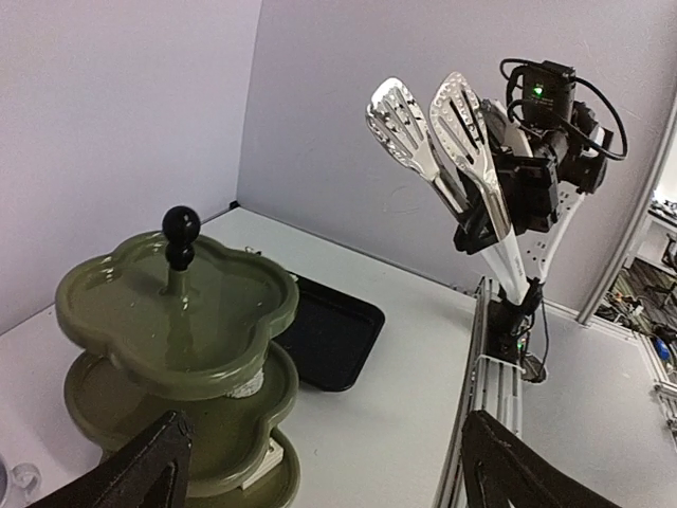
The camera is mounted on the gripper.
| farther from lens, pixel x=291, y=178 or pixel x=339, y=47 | Pixel x=291, y=178 |
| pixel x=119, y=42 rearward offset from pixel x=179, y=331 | 249 mm |
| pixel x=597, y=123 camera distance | 331 mm |
